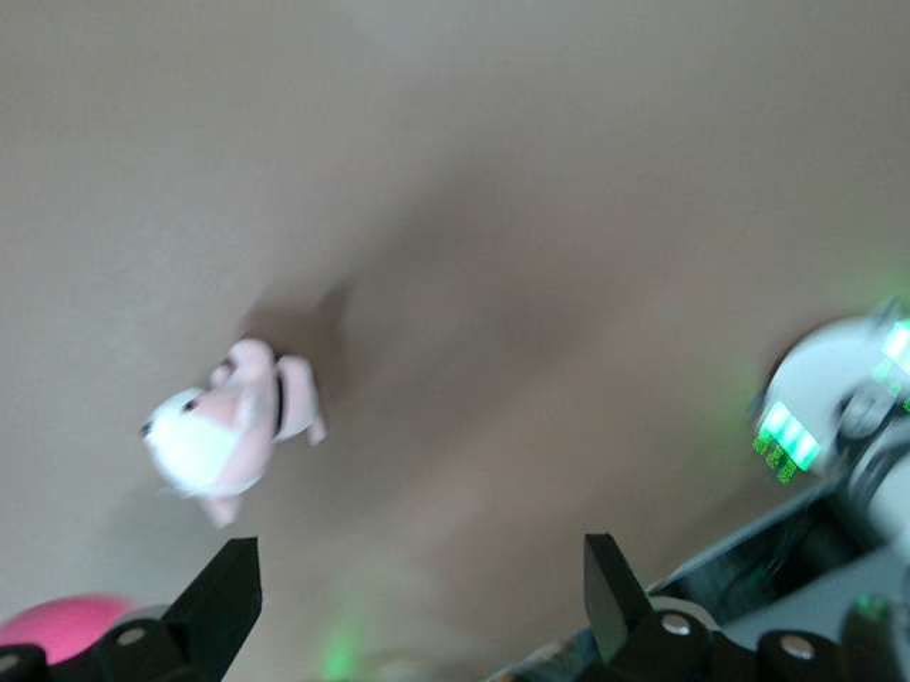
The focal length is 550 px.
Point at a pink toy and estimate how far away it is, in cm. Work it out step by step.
Location: (209, 439)
Edges: (171, 487), (307, 361)
Size in the image = sqrt((307 - 171)^2 + (487 - 361)^2) = 185 px
Actual size ≈ 18.4 cm
Distance = focal length * actual size / size in the image = 550 * 18.4 / 185 = 54.7 cm
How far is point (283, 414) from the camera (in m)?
0.581
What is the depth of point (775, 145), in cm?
51.5
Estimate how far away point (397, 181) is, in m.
0.526
